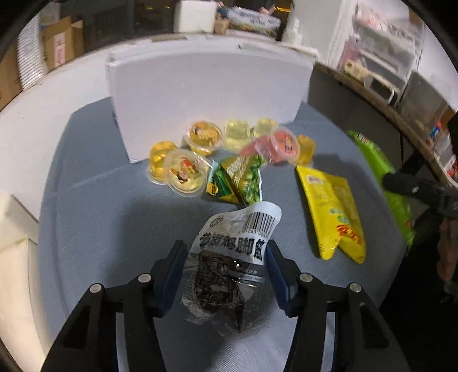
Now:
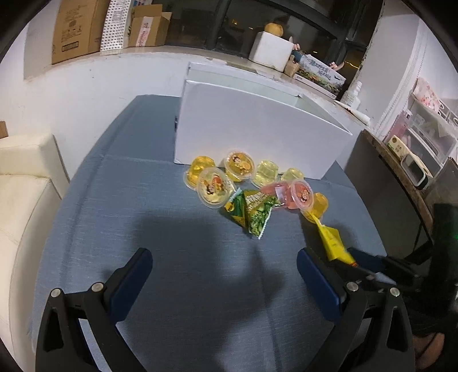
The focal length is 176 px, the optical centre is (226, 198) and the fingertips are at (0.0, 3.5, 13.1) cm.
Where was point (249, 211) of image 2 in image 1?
[237, 184]
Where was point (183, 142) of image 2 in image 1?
[131, 137]
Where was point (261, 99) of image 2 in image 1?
[201, 58]
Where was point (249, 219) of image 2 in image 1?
[241, 194]
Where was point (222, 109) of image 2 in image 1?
[159, 83]
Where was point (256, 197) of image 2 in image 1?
[237, 164]
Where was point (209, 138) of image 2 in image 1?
[157, 120]
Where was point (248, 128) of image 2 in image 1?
[197, 93]
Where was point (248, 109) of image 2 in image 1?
[189, 73]
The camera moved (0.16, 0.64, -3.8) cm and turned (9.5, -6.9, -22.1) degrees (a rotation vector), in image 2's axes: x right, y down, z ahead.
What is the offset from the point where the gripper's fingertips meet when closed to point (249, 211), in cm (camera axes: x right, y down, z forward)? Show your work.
In image 1: (237, 184)
Lens distortion: small
With the camera's turn undone = (237, 184) rotated by (-9.5, 6.9, 22.1) degrees = (257, 222)
Shift in y = 222 - 211 = 11 px
Pixels from centre = 222 - 198 = 24 px
Depth = (focal length × move down - pixels from centre × move ahead) / shift = (176 × 0.64 - 24 × (-3.8)) / 11 = (112.64 - (-91.2)) / 11 = 203.84 / 11 = 18.5 cm
Right of the camera = (x - centre x) × depth / focal length = (249 - 226) × 18.5 / 176 = 2.4 cm
Down from the camera = (y - centre y) × depth / focal length = (211 - 198) × 18.5 / 176 = 1.4 cm
Offset = (right, down, depth) - fingertips = (2.4, 1.4, 18.5) - (0.0, 3.5, 13.1) = (2.4, -2.1, 5.4) cm
Between the fingers? no
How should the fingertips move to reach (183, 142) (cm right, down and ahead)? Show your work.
In image 1: (131, 137)
Lens distortion: too large to triangulate
Depth by eye ≈ 21.6 cm
Right of the camera ≈ -5.6 cm
Down from the camera ≈ -7.2 cm
Offset = (right, down, depth) - fingertips = (-5.6, -7.2, 21.6) - (0.0, 3.5, 13.1) = (-5.6, -10.7, 8.5) cm
Between the fingers? no
